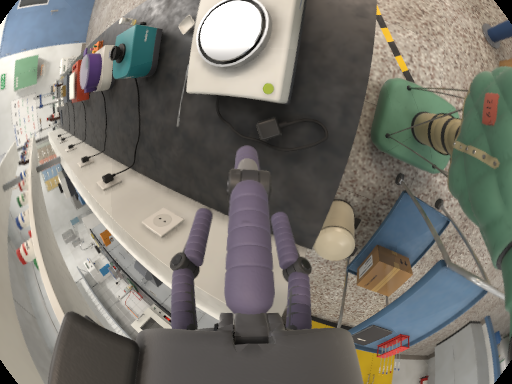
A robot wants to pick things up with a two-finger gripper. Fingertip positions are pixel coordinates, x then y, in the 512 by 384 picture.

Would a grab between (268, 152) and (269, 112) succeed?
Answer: Yes

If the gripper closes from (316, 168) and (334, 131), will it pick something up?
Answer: No

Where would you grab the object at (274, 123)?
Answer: [[272, 113], [277, 152]]

